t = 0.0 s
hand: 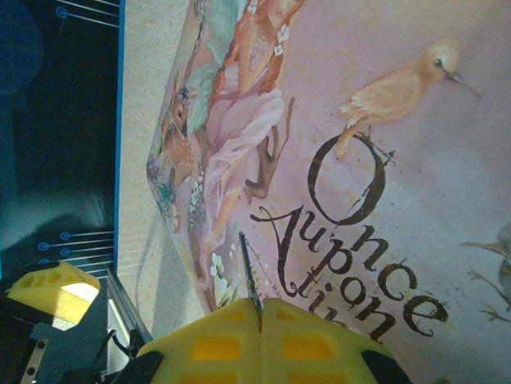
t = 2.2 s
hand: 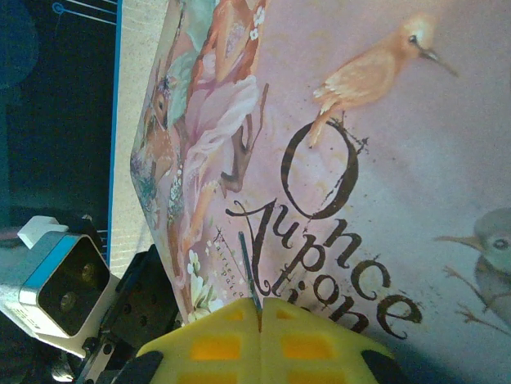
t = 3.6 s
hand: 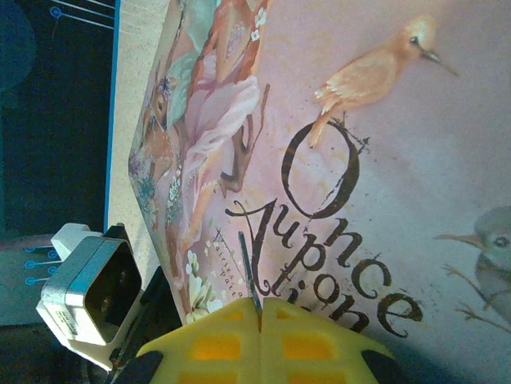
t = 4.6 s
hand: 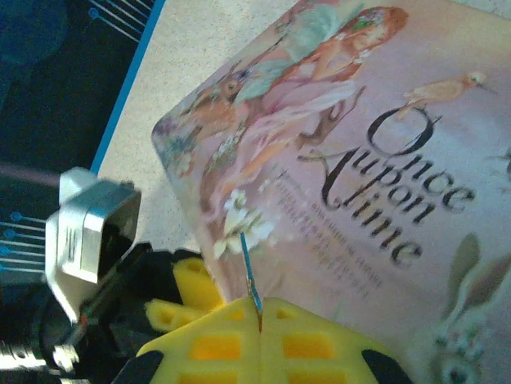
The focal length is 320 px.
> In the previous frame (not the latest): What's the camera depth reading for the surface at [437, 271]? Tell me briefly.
I'd estimate 0.061 m.
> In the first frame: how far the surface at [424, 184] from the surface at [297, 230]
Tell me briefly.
I'd say 0.045 m.
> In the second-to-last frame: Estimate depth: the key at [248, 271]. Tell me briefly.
The key at [248, 271] sits about 0.111 m away.
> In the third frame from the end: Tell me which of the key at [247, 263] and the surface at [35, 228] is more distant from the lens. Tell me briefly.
The surface at [35, 228], by depth.
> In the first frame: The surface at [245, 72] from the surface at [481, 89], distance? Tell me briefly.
About 0.086 m apart.
